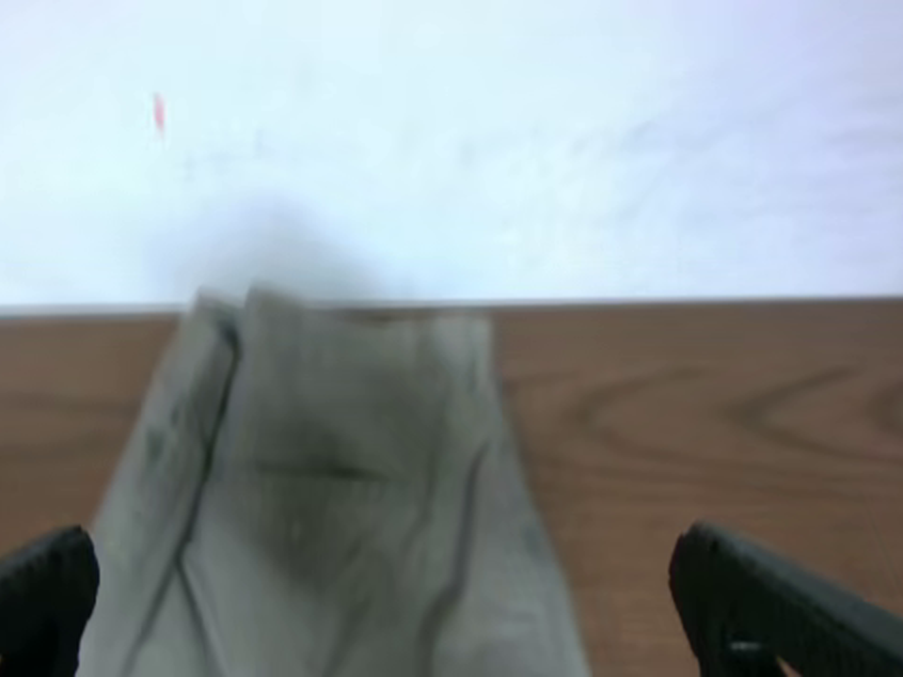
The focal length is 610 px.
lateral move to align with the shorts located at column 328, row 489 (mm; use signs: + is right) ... -32
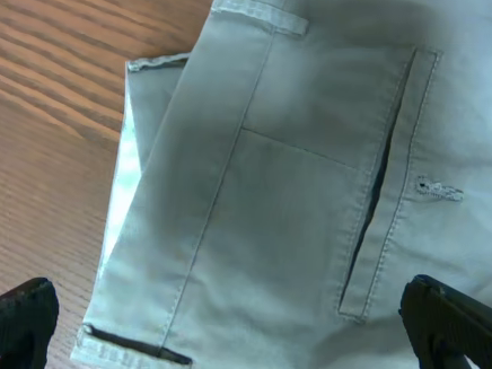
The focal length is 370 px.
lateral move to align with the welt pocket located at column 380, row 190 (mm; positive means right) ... 71
